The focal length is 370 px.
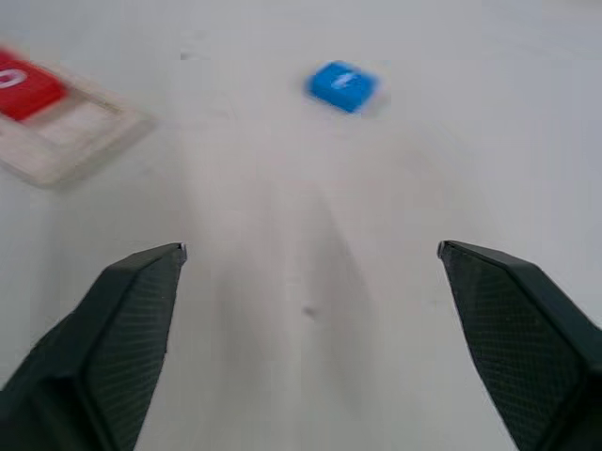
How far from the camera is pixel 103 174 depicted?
0.565ft

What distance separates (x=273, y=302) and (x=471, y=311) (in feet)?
0.243

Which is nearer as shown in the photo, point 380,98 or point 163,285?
point 163,285

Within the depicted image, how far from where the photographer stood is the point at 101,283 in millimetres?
70

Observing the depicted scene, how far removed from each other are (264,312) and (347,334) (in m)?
0.031

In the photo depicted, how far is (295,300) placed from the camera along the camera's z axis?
0.143 meters

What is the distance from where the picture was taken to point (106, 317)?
6.3cm

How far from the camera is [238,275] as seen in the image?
0.478 ft

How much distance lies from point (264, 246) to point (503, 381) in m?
0.101

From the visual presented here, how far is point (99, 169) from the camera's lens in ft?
0.569

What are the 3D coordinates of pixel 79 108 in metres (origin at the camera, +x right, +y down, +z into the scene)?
(-0.110, -0.060, 0.187)

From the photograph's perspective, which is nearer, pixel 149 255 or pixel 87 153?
pixel 149 255

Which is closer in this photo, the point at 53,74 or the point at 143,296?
the point at 143,296

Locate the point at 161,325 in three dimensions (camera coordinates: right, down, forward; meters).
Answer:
(-0.031, 0.023, 0.084)

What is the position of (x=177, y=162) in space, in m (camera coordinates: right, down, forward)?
(-0.058, -0.031, 0.180)

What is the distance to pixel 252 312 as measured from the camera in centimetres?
13.7

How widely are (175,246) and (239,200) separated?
7.0 centimetres

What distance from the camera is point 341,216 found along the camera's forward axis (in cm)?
16.9

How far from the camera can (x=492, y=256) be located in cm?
8.3

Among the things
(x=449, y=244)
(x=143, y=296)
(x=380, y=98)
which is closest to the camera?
(x=143, y=296)

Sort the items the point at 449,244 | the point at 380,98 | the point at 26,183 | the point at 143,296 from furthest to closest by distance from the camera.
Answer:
the point at 380,98 > the point at 26,183 > the point at 449,244 > the point at 143,296

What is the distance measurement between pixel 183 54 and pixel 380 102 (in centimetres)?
12.5

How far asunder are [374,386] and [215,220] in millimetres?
91
